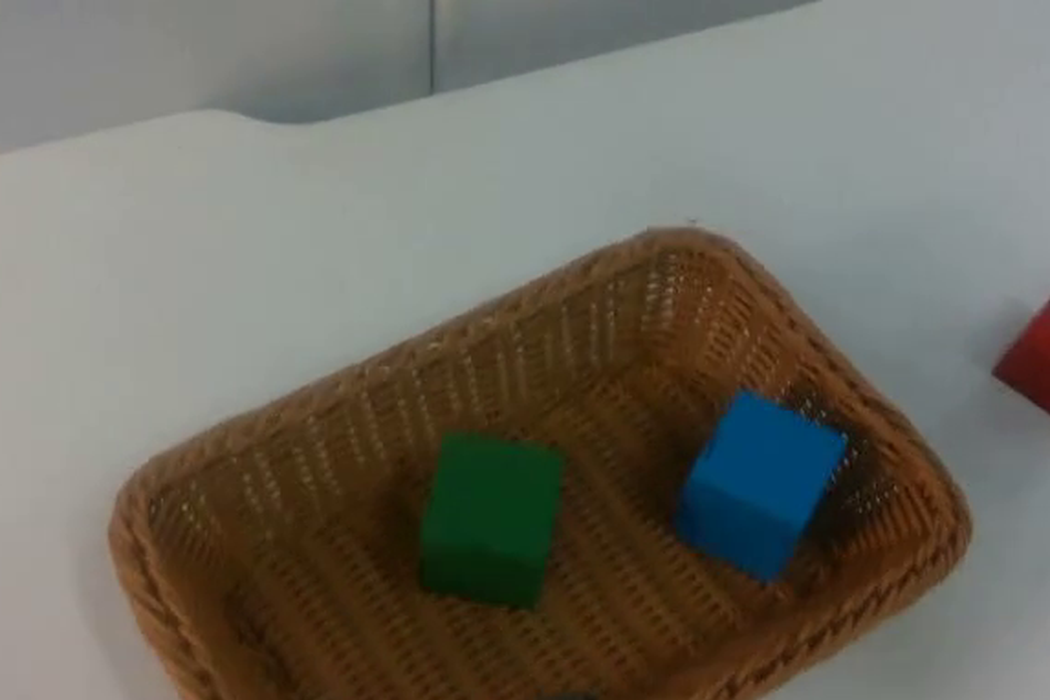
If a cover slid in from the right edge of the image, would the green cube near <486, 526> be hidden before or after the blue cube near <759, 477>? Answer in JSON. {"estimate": "after"}
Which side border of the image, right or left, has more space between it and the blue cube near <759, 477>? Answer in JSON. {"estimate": "left"}
